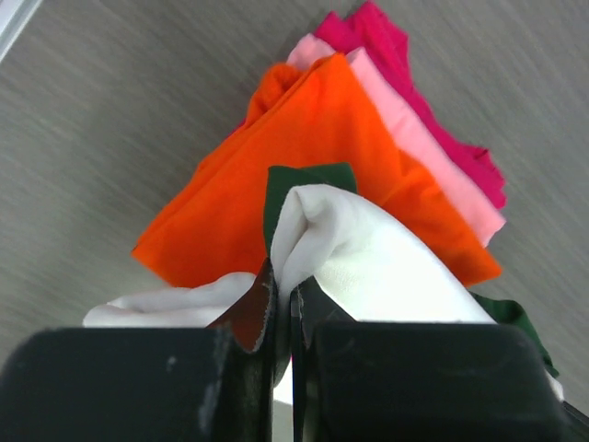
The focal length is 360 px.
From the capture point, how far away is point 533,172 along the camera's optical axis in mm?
370

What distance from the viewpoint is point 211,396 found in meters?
0.030

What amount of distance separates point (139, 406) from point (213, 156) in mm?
232

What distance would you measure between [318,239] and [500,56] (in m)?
0.306

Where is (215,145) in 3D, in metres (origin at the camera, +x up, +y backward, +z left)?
(0.063, -0.291, 0.064)

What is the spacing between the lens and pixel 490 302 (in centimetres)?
24.0

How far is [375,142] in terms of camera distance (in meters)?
0.253

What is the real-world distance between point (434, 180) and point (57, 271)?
12.37 inches

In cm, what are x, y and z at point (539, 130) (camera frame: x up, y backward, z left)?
(9.2, -35.6, -24.4)

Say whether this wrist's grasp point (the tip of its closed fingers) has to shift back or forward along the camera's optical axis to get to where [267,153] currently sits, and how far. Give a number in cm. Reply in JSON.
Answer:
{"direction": "forward", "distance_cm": 9.0}

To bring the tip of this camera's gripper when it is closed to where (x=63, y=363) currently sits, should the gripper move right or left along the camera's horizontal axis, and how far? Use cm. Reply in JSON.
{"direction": "left", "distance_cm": 1.7}

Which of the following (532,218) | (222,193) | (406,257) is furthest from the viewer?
(532,218)

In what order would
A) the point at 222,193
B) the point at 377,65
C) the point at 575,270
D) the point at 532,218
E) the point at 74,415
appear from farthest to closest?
the point at 575,270, the point at 532,218, the point at 377,65, the point at 222,193, the point at 74,415

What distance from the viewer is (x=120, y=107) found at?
0.268 m

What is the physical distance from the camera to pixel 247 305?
3.67 inches

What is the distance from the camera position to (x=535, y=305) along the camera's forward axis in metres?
0.428

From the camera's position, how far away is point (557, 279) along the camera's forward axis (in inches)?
16.69

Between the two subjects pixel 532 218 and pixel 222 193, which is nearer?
pixel 222 193

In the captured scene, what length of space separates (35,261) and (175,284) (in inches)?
4.79

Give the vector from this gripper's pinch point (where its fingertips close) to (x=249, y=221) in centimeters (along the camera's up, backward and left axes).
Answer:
(1.9, -10.7, 2.9)

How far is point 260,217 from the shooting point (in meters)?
0.256

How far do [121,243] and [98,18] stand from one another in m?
0.166

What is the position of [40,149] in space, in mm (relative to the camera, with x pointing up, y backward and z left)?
(54, -264, 188)

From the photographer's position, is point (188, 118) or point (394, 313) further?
point (188, 118)

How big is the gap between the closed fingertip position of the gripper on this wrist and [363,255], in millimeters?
36

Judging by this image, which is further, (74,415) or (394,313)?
(394,313)

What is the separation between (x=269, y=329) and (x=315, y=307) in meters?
0.019
